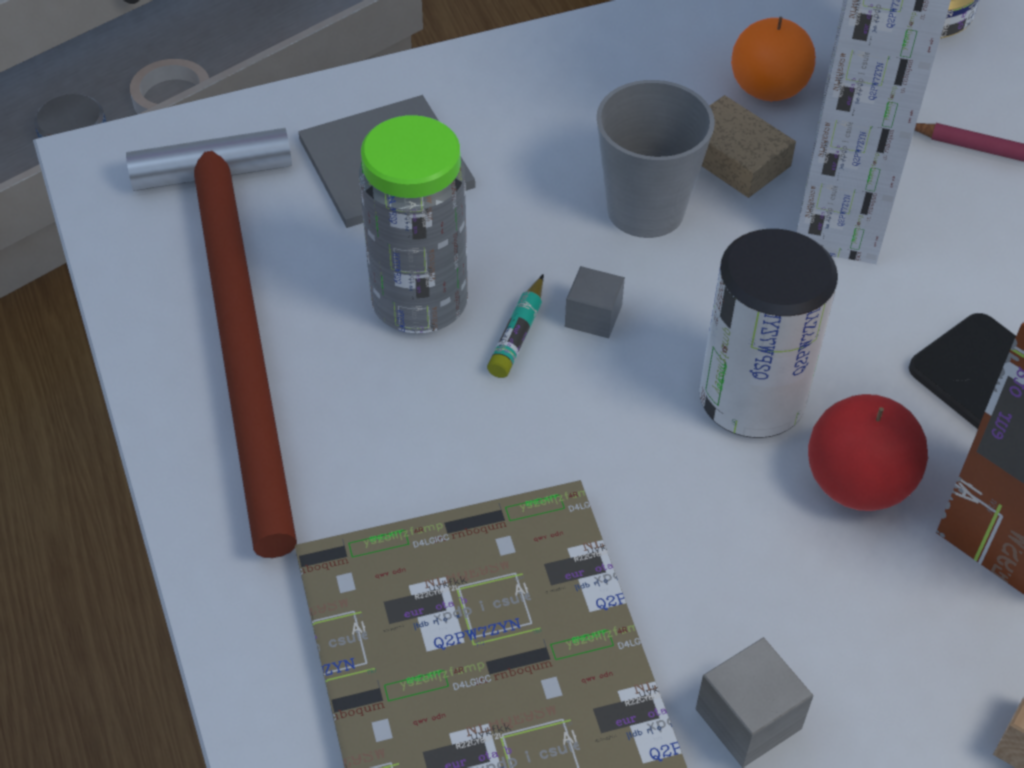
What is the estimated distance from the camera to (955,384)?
0.96 metres

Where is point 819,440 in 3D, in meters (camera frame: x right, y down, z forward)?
(0.176, 0.032, 0.889)

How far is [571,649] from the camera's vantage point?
841 mm

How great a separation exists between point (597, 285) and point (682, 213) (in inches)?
3.98

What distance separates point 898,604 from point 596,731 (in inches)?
7.63

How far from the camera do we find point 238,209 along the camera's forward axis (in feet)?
3.49

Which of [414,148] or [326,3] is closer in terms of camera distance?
[414,148]

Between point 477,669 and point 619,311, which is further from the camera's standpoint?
point 619,311

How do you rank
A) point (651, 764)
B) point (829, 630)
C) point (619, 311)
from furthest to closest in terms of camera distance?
point (619, 311) > point (829, 630) > point (651, 764)

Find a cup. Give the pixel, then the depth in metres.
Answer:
(654, 131), 1.049 metres

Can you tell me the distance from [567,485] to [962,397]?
0.26 m

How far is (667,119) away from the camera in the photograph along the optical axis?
1.04 meters

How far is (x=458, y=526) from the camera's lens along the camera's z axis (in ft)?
2.92

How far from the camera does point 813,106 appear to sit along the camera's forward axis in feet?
3.72

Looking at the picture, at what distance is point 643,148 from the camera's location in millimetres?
1059

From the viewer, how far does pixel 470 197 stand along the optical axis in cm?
107.2

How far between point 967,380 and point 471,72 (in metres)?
0.43

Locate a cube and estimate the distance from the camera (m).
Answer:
(594, 302), 0.974 m

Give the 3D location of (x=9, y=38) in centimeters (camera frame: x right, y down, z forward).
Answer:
(-55.1, -37.9, 170.2)
